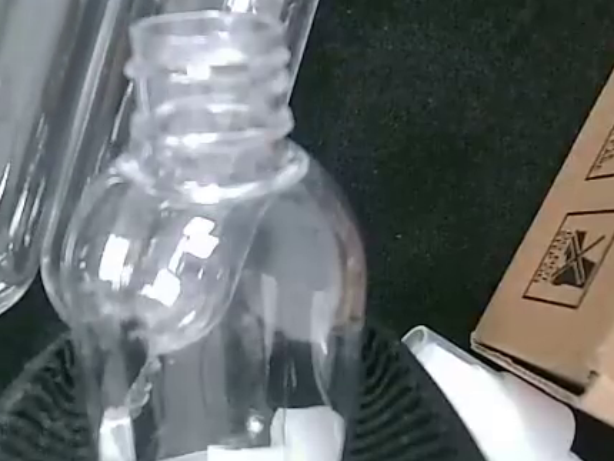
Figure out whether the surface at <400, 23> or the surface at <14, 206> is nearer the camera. The surface at <14, 206>.
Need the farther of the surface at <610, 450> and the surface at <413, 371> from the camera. The surface at <610, 450>.
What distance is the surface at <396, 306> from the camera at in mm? 169 millimetres.
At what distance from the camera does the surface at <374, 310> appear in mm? 167 millimetres.
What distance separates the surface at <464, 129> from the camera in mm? 170 millimetres.
